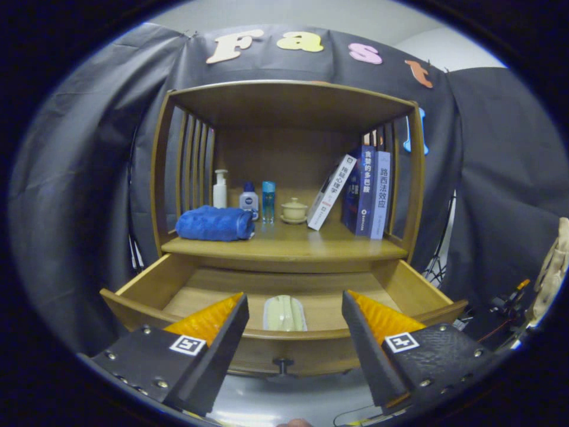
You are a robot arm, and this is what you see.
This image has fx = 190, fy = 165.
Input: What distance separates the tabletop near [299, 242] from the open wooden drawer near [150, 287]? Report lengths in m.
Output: Roughly 0.329 meters in a straight line.
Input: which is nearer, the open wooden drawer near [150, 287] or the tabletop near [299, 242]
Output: The open wooden drawer.
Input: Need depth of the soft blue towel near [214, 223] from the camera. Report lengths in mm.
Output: Depth: 394 millimeters.
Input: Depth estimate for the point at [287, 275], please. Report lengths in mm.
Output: Approximately 468 millimeters.
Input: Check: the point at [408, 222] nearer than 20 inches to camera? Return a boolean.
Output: True
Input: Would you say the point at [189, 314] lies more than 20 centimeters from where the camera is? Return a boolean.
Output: True
